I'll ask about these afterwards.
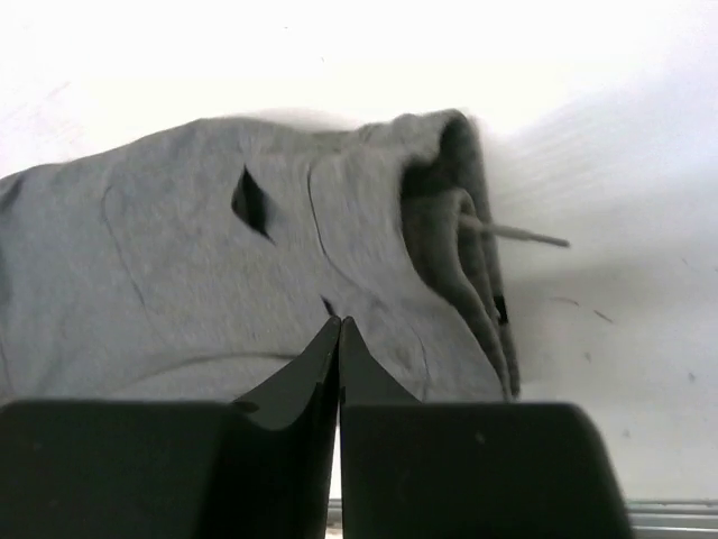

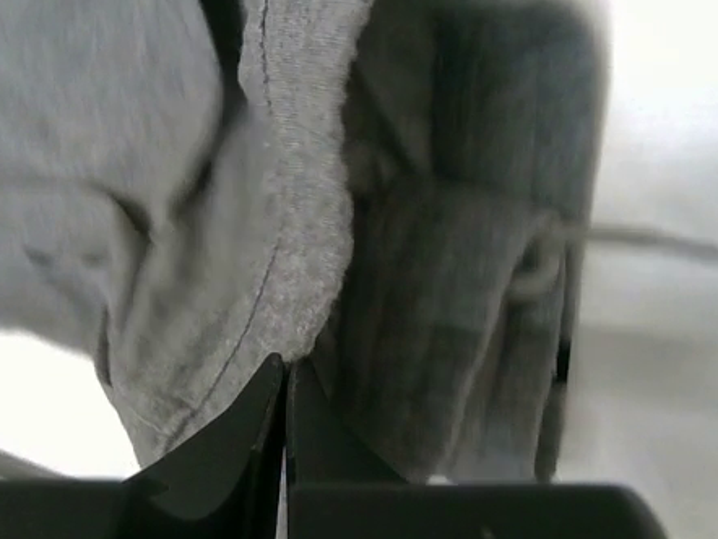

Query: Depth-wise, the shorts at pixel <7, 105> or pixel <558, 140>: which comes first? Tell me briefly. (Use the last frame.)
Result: Pixel <558, 140>, it seems.
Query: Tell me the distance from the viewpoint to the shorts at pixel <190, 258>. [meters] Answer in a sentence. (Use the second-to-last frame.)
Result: I'd estimate 0.307 metres.
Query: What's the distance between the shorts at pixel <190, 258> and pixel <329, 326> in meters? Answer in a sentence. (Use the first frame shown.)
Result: It's about 0.208 metres.
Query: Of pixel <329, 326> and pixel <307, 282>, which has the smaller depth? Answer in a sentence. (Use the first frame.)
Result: It looks like pixel <329, 326> is nearer.
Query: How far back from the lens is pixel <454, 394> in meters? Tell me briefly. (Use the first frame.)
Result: Approximately 0.244 metres.
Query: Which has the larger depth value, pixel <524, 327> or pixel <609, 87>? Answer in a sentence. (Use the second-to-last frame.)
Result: Pixel <524, 327> is further.
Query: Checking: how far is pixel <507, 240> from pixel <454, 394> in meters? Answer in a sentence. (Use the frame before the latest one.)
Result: I get 0.090 metres.
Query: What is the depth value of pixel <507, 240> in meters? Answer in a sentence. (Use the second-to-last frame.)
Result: Pixel <507, 240> sits about 0.242 metres away.
